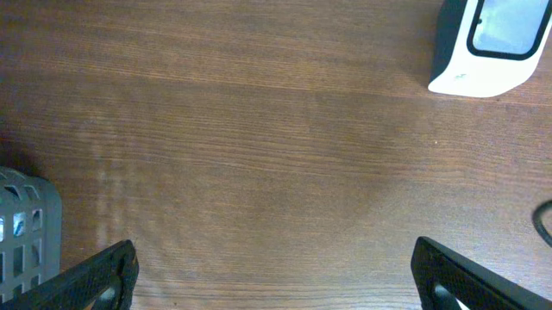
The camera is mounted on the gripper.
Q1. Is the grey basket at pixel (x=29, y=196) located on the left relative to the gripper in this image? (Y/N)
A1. Y

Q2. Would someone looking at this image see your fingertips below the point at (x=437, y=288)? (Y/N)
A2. N

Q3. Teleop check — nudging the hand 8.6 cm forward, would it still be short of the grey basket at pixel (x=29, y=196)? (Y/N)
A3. Y

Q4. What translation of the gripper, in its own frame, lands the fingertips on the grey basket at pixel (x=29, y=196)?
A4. left 25.9 cm, down 9.4 cm and forward 17.0 cm

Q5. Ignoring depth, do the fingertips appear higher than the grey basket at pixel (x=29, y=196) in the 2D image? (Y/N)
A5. N

